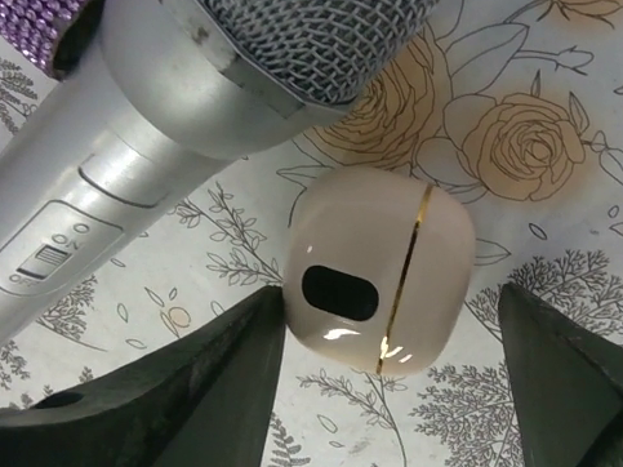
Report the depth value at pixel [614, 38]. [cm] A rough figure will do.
11 centimetres.
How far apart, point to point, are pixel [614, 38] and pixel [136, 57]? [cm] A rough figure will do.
10 centimetres.
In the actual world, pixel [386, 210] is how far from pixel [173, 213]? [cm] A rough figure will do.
7 centimetres.
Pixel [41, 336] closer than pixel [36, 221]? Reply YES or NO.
NO.
